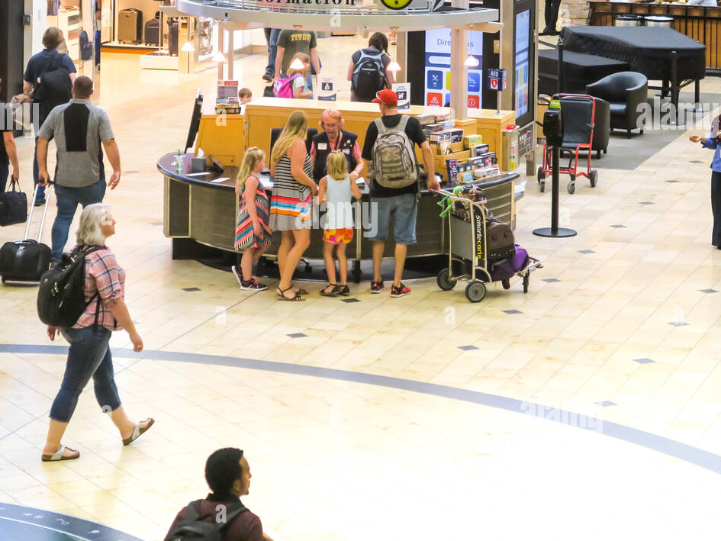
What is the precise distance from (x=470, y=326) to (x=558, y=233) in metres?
3.01

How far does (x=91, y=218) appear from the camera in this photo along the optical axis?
7.39 metres

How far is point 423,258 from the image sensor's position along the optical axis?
40.8 ft

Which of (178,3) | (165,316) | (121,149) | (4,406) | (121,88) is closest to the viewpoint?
(4,406)

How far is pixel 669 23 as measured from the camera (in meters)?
23.2

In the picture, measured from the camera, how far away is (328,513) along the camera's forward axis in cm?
711

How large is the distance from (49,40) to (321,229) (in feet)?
9.47

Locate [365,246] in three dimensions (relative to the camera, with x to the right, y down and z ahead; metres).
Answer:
(0.04, -0.19, 11.60)

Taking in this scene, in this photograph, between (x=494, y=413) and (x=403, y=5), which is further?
(x=403, y=5)

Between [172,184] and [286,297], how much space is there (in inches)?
64.9

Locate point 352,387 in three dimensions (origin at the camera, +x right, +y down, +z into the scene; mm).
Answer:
(-46, 698, 9041)

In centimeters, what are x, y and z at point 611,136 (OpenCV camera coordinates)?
(306, -163, 1847)

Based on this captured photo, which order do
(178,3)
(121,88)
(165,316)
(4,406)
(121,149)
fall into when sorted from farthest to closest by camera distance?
(121,88)
(121,149)
(178,3)
(165,316)
(4,406)

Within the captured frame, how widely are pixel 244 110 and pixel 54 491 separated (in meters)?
5.67

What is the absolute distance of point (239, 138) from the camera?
1242 cm

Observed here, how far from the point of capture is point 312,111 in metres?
12.4

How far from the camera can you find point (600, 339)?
10119mm

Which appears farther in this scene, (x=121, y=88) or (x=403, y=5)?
(x=121, y=88)

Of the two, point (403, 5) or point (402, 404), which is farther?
point (403, 5)

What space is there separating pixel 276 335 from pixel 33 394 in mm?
1947

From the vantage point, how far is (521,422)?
333 inches

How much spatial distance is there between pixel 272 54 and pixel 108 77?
295 centimetres

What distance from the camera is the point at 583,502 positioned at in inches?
288
